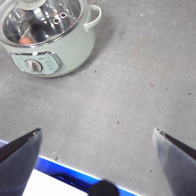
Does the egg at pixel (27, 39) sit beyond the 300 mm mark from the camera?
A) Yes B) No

A

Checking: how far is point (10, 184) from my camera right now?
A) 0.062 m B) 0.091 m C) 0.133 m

B

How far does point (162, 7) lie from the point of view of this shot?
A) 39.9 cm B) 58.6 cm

B

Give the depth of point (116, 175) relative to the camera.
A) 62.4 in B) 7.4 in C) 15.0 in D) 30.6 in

C

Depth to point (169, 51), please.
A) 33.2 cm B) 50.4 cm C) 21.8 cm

B

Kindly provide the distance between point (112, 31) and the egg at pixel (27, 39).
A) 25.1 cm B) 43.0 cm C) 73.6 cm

A

